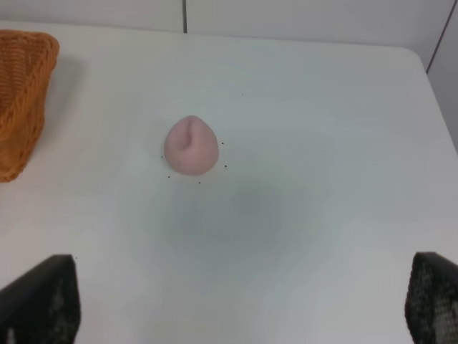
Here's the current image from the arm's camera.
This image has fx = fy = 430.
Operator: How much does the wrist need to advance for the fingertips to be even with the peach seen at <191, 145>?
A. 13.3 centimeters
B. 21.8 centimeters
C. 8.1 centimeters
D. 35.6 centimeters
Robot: D
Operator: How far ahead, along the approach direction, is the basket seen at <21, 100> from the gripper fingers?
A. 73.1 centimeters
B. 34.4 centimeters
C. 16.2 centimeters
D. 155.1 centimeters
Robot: B
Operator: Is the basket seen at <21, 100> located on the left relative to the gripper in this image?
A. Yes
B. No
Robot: A
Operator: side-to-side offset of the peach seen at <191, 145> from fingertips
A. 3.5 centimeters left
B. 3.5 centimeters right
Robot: A
